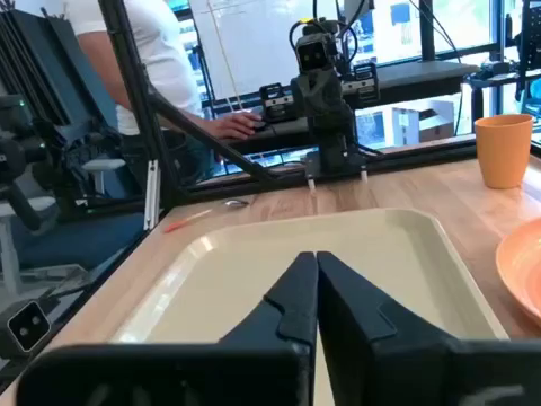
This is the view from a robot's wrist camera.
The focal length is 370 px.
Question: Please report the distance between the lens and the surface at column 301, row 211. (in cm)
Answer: 64.2

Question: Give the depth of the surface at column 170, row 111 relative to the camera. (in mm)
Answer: 732

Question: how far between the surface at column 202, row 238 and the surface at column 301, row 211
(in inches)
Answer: 7.0

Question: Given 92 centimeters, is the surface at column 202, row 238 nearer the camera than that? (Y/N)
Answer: Y

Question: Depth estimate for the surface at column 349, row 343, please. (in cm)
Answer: 7.0

